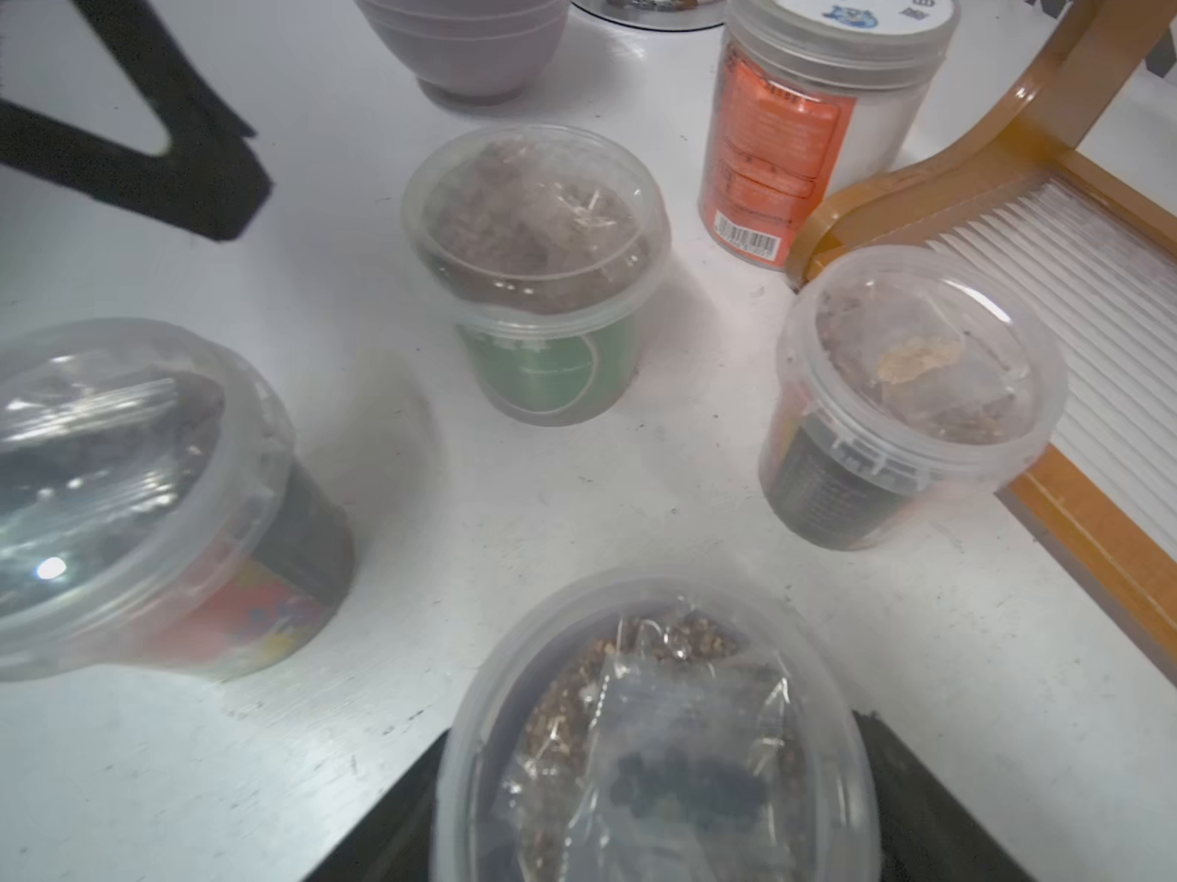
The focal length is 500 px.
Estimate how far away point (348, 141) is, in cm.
26.2
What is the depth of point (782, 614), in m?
0.155
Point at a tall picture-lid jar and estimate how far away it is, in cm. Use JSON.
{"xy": [833, 61], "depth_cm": 17.1}
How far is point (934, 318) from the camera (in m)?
0.140
